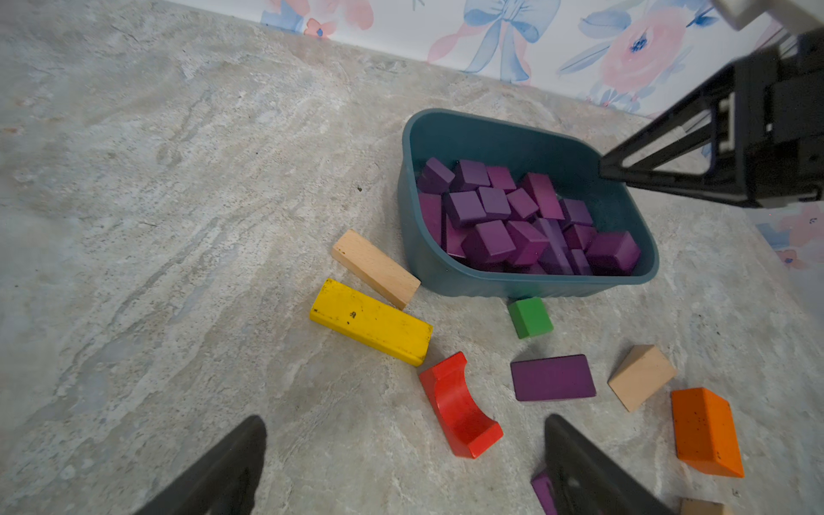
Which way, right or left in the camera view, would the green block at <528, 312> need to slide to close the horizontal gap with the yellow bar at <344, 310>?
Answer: left
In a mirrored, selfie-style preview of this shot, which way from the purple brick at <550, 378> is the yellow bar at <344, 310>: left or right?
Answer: right
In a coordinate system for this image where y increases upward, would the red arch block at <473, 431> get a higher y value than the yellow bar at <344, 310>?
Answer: no
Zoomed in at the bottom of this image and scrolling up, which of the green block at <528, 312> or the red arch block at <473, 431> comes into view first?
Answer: the red arch block
